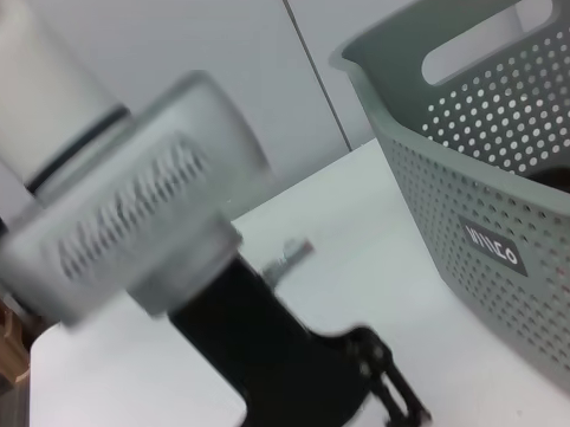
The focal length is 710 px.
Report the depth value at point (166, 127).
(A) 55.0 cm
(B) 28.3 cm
B
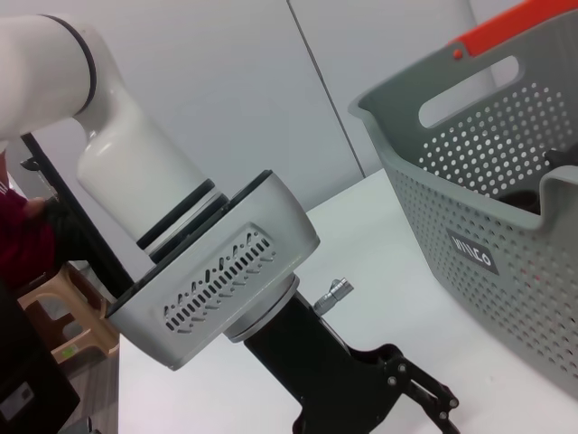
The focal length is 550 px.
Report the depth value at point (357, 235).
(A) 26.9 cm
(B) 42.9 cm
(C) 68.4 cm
C
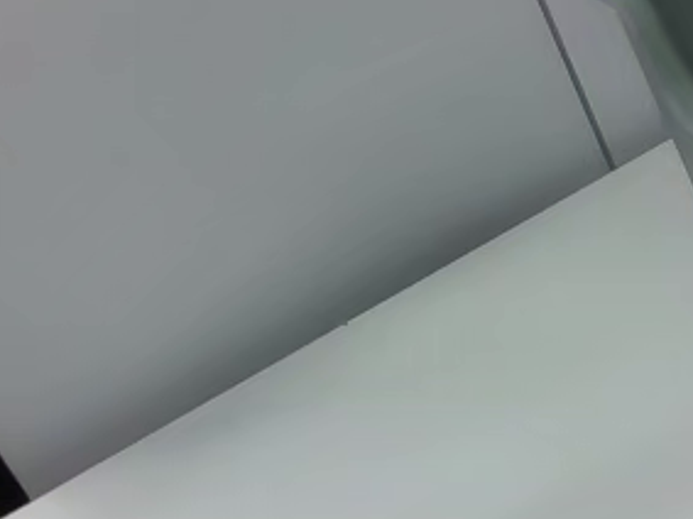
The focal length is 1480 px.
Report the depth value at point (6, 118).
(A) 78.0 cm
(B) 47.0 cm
A
